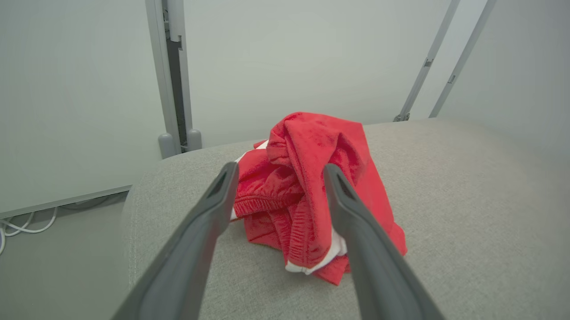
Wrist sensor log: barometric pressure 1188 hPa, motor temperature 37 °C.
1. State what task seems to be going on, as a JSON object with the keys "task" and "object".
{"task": "reaching to pick up or handle a garment", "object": "crumpled red garment"}
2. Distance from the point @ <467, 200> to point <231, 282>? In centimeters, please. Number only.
36.9
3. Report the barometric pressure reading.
The barometric pressure is 1188 hPa.
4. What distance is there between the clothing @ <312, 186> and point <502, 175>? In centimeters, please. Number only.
49.4
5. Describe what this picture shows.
Two gripper fingers point toward a bunched-up red garment with white parts, lying on a grey surface in front of pale panels.
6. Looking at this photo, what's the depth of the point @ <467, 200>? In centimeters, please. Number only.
33.5
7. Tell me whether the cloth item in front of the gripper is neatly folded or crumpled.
It is crumpled into a loose heap.
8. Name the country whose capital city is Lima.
Lima is the capital of Peru.
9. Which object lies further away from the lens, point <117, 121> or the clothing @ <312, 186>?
point <117, 121>
